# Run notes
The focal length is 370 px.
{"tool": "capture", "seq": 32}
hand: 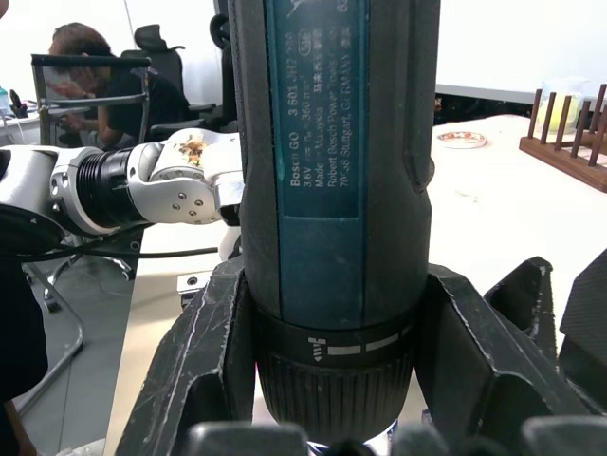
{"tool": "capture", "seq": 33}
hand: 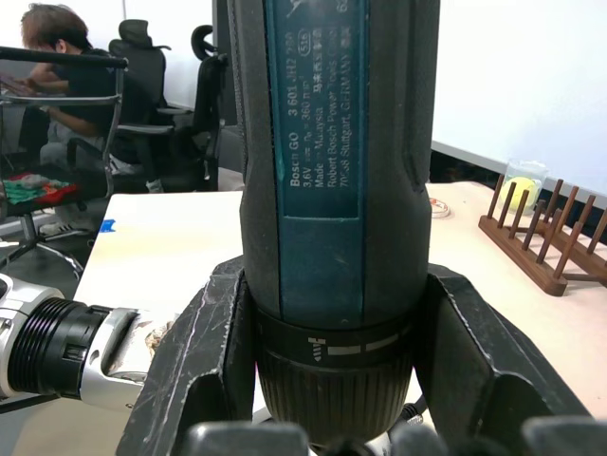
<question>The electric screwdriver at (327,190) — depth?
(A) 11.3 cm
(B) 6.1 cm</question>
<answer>(B)</answer>
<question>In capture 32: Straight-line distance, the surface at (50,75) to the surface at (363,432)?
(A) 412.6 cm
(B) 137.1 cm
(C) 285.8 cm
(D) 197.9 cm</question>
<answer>(B)</answer>
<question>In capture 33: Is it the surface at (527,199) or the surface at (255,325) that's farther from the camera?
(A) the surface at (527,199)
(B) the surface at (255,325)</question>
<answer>(A)</answer>
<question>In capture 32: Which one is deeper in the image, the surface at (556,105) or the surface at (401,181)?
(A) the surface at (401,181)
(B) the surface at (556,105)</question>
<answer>(B)</answer>
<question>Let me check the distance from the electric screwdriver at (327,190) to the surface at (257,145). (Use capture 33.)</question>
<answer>1.4 cm.</answer>
